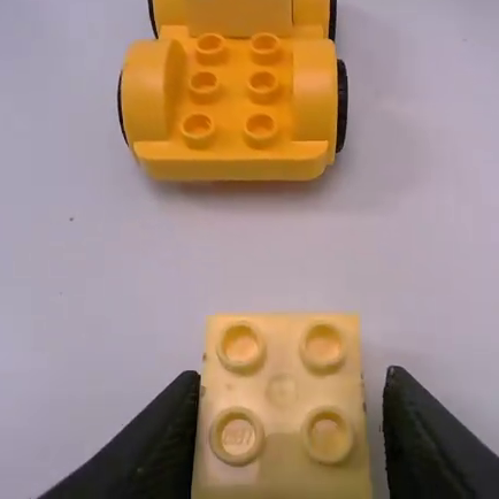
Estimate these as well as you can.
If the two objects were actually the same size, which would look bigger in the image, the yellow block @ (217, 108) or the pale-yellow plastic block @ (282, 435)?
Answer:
the pale-yellow plastic block
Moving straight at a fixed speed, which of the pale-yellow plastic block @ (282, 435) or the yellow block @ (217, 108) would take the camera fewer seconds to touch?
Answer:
the pale-yellow plastic block
